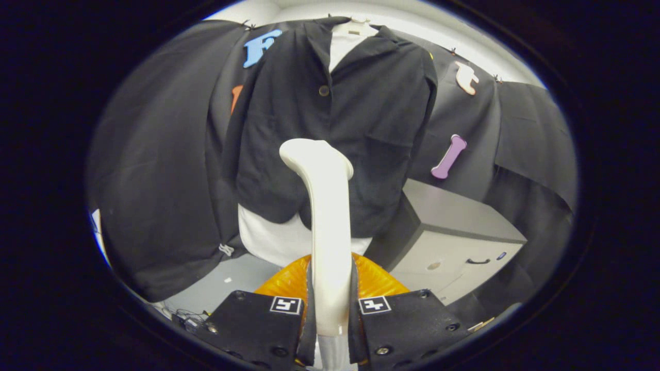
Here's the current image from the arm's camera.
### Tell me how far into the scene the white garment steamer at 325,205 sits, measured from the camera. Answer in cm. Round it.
13 centimeters.

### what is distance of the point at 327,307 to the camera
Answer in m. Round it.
Looks like 0.08 meters.

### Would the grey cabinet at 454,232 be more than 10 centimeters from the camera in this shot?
yes

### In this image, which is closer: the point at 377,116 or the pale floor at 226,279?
I'd say the point at 377,116.

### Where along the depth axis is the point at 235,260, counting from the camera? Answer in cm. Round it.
About 98 centimeters from the camera.

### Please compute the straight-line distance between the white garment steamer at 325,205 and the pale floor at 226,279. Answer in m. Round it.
Close to 1.20 meters.

